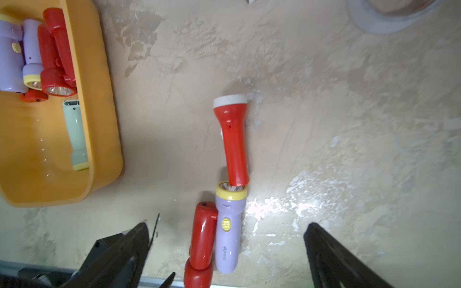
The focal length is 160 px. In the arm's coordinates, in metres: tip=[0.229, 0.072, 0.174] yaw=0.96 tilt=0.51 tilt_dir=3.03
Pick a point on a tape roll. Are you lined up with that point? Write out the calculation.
Tape roll: at (377, 22)
Going straight down, the gripper lands at: (255, 175)
Error right in the image: about 0.139 m
Error up in the image: about 0.179 m
Image right, in the arm's axes = (cos(yaw), sin(yaw)) = (cos(0.96), sin(0.96)) = (0.574, 0.819)
Image up, in the arm's axes = (-sin(yaw), cos(yaw)) = (-0.819, 0.574)
Move = error right * image right + error up * image up = 0.139 * (0.574, 0.819) + 0.179 * (-0.819, 0.574) = (-0.067, 0.217) m
Target = tip + move = (0.229, 0.072) + (-0.067, 0.217) = (0.162, 0.289) m
Distance to move = sqrt((-0.067)^2 + 0.217^2) = 0.227 m
Lined up (within 0.02 m)? 0.227 >= 0.02, so no
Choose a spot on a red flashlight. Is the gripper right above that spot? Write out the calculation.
Red flashlight: at (229, 106)
Going straight down, the gripper lands at: (255, 175)
Error right in the image: about -0.030 m
Error up in the image: about 0.091 m
Image right, in the arm's axes = (cos(yaw), sin(yaw)) = (cos(0.96), sin(0.96)) = (0.574, 0.819)
Image up, in the arm's axes = (-sin(yaw), cos(yaw)) = (-0.819, 0.574)
Move = error right * image right + error up * image up = -0.030 * (0.574, 0.819) + 0.091 * (-0.819, 0.574) = (-0.092, 0.028) m
Target = tip + move = (0.229, 0.072) + (-0.092, 0.028) = (0.137, 0.100) m
Distance to move = sqrt((-0.092)^2 + 0.028^2) = 0.096 m
Lined up (within 0.02 m)? 0.096 >= 0.02, so no
